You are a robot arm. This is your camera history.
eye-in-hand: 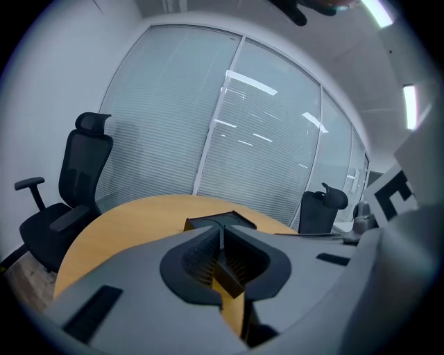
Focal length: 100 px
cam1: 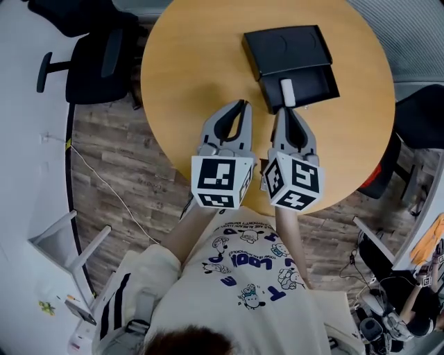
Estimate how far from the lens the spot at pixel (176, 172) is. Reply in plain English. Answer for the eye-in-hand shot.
The depth is 0.72 m.
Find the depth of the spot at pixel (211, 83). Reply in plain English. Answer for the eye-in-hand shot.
About 0.64 m from the camera.
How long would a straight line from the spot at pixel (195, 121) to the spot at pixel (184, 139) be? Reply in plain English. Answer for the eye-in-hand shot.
I'd say 0.15 m.
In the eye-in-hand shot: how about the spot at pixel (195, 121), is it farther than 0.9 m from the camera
no
